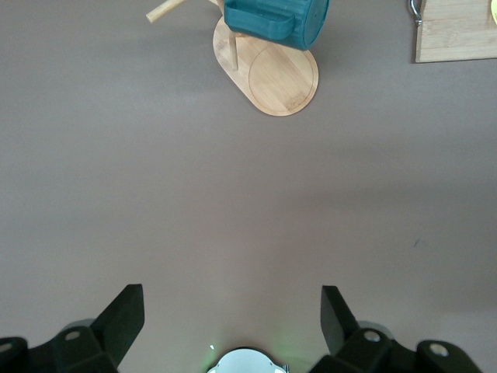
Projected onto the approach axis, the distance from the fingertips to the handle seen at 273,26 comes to 6.2 in.
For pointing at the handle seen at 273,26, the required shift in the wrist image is up.
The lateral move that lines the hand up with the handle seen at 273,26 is 1.3 in to the right.
